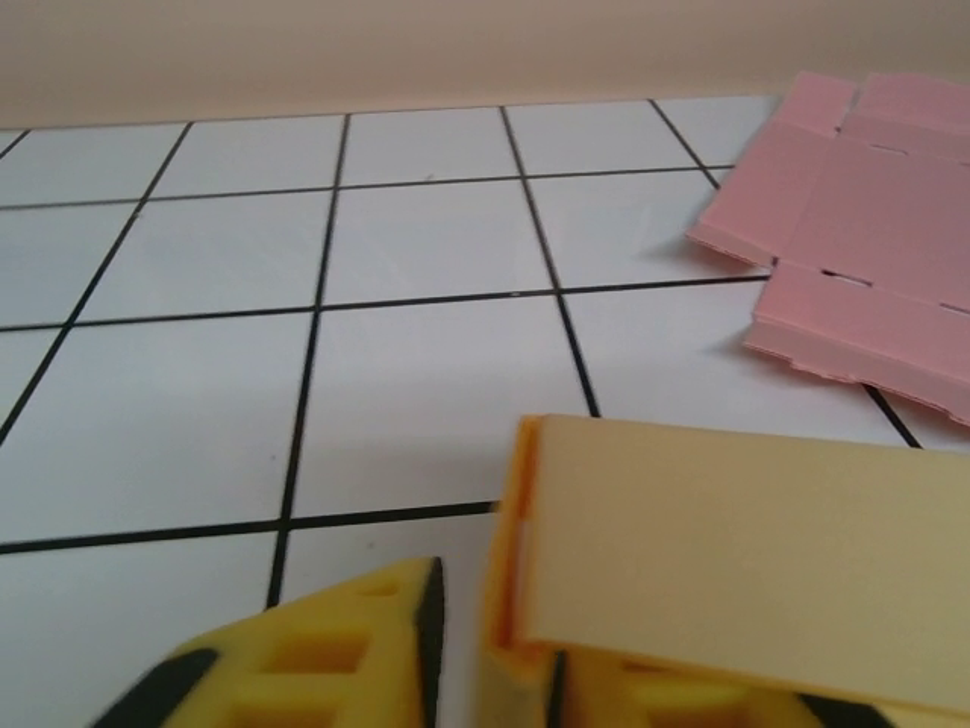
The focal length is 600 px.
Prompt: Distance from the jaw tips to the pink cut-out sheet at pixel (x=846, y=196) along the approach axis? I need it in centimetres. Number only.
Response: 24.1

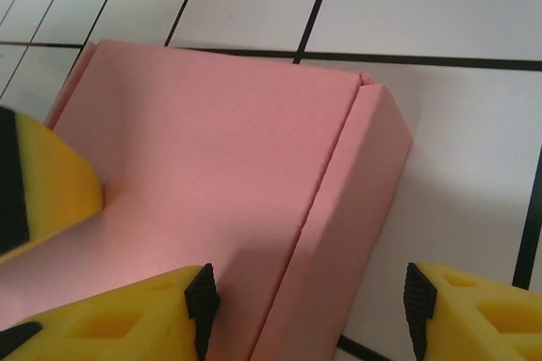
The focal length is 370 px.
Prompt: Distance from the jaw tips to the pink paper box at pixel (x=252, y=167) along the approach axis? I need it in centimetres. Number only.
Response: 2.4

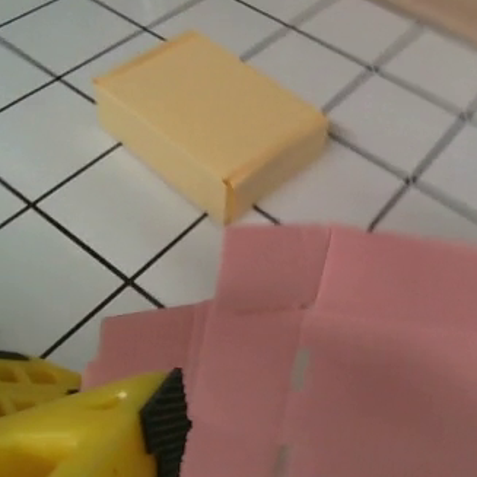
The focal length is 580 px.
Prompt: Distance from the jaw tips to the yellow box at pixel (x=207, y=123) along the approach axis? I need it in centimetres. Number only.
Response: 32.6

